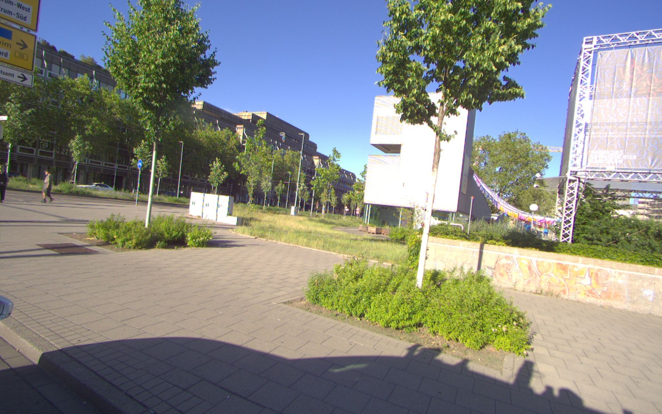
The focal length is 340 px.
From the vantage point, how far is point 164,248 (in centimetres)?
783

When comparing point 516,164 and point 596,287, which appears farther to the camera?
point 516,164

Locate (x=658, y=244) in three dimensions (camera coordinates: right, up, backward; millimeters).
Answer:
(11300, -924, -11781)

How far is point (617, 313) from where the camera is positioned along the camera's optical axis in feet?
21.7

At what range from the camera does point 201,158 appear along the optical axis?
2675 inches

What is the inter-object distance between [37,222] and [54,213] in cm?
373

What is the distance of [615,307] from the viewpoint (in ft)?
23.1

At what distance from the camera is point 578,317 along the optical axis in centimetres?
594

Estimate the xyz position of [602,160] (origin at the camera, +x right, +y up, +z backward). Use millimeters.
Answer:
(9913, 1957, -12502)

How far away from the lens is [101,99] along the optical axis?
53.4m

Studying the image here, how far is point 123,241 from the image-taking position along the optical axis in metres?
7.48

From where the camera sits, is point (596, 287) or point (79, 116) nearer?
point (596, 287)

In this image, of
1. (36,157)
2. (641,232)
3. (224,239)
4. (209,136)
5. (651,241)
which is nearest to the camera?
(224,239)

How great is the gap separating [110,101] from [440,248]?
58.7m

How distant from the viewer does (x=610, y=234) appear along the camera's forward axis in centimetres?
1312

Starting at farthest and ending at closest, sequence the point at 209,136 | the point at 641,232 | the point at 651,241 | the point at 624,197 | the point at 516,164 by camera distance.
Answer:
the point at 209,136 → the point at 516,164 → the point at 624,197 → the point at 641,232 → the point at 651,241

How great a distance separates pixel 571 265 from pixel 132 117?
207 ft

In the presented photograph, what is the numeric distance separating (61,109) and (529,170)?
8165 cm

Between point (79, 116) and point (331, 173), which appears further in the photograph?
point (79, 116)

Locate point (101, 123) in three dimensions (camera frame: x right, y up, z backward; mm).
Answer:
(-35261, 13641, -51900)

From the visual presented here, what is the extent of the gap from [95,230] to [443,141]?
842cm

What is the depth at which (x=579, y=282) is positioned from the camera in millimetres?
7344

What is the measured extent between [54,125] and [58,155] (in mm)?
6799
